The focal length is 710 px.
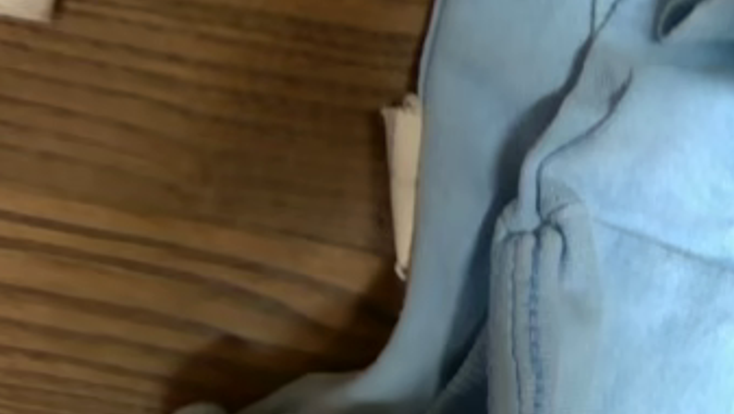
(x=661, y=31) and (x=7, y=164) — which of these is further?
(x=7, y=164)

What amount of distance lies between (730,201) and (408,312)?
59mm

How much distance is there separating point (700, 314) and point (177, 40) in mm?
106

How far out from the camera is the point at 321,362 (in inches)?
5.59

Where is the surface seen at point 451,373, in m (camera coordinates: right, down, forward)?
(0.016, 0.030, 0.127)

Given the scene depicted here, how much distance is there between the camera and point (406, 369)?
12.8 centimetres

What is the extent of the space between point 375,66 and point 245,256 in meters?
0.04

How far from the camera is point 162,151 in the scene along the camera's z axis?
0.452 feet

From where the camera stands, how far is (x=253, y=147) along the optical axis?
13.6cm

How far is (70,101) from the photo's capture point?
13.8cm

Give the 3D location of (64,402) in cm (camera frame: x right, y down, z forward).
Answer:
(-6.1, 4.0, 15.0)

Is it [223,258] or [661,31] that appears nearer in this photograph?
[661,31]

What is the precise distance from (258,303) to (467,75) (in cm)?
6.0

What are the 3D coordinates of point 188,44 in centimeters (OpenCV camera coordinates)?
(-3.1, -2.9, 13.4)

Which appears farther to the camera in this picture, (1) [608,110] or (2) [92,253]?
(2) [92,253]

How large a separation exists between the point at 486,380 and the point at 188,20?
0.274ft

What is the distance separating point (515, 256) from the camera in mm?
115

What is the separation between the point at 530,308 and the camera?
11.3 centimetres

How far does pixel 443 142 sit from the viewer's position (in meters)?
0.12

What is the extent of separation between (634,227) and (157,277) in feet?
0.30

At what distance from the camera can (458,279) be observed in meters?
0.12
